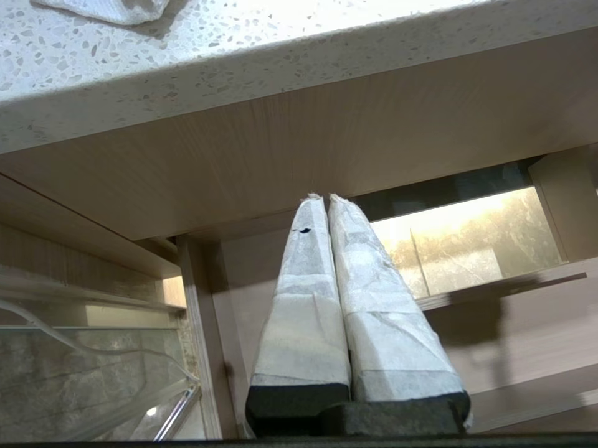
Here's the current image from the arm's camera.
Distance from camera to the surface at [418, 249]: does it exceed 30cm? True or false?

True

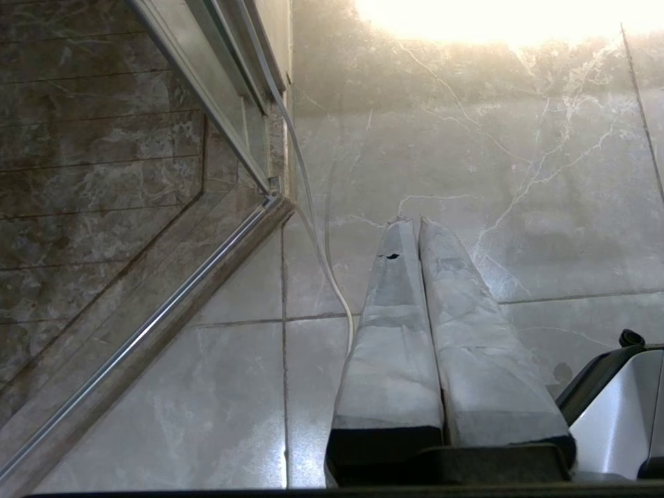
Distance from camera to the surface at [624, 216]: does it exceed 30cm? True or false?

True

